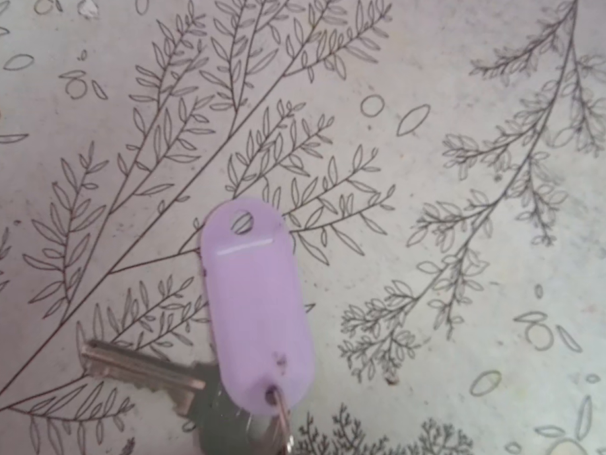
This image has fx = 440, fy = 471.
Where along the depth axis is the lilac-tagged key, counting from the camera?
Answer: 10.5 cm
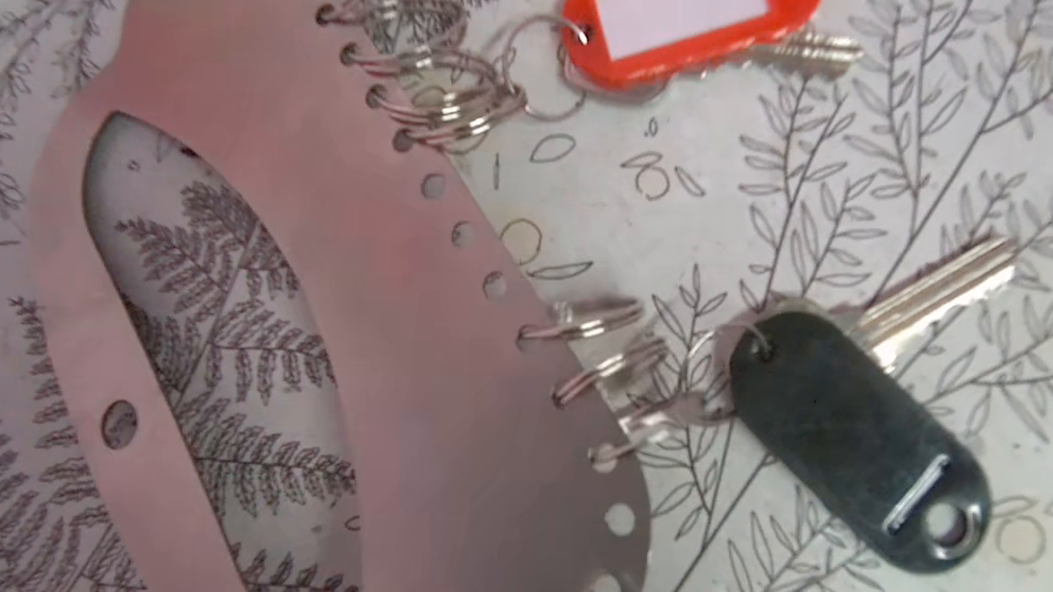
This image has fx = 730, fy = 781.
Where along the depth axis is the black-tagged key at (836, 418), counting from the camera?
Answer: 12.0 cm
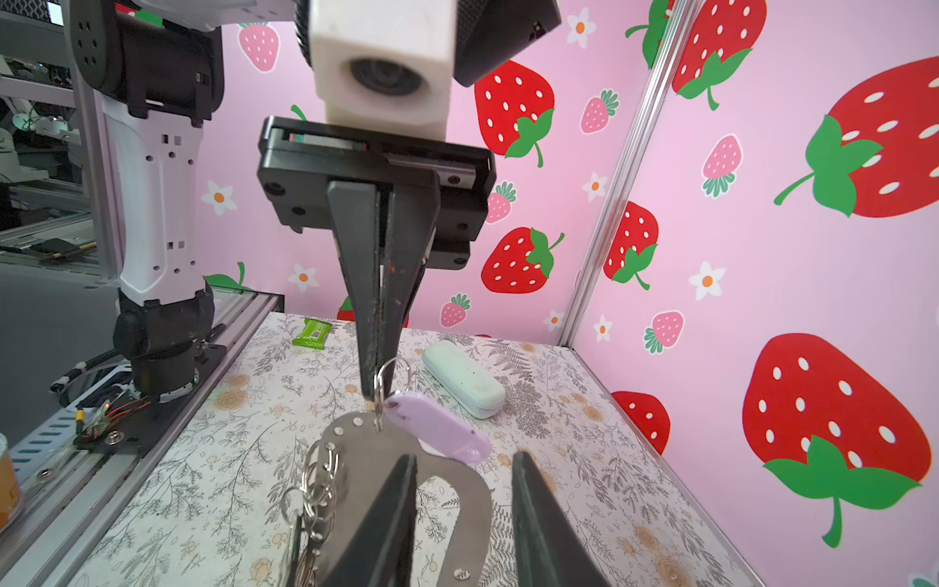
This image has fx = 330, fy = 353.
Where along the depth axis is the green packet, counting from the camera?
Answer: 63.6 cm
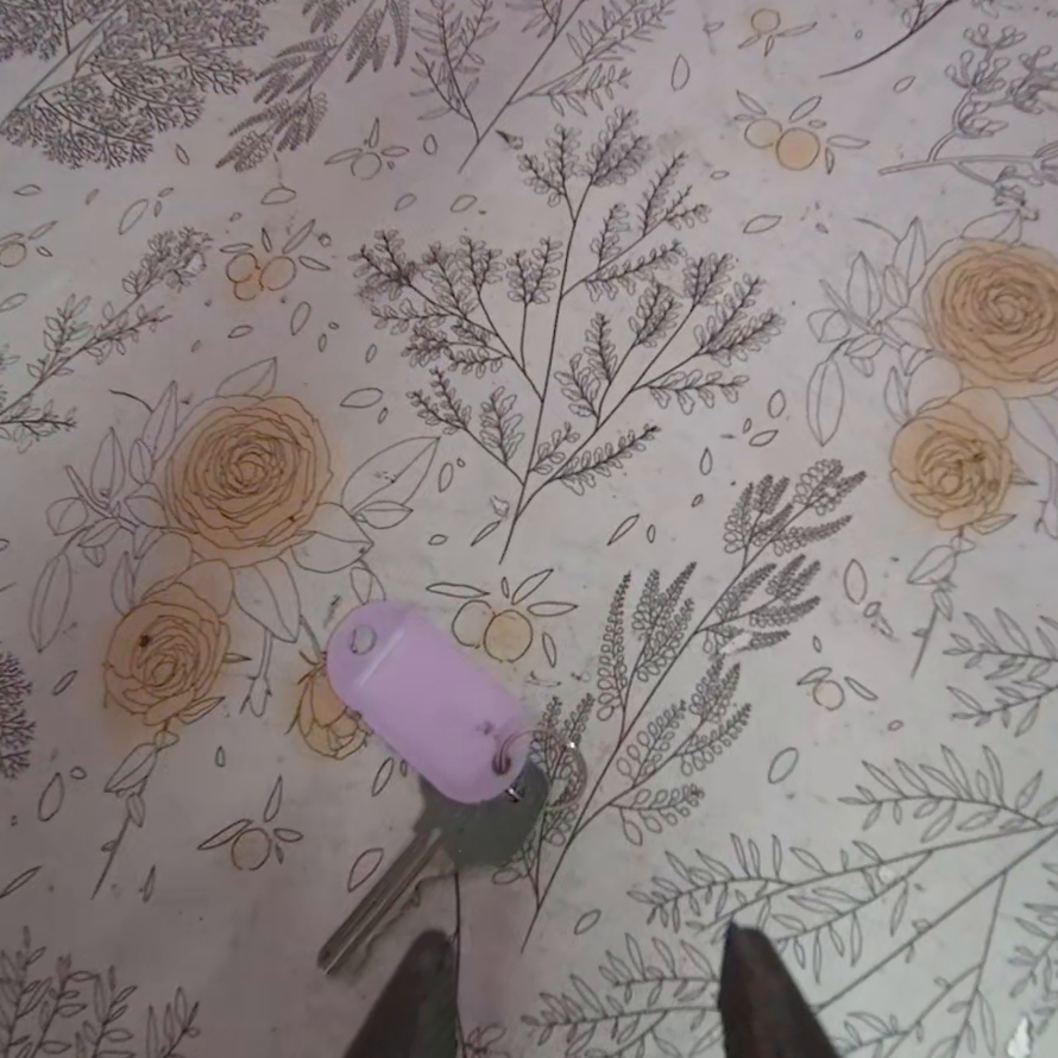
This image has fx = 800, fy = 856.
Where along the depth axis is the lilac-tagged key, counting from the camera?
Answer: 16.5 cm
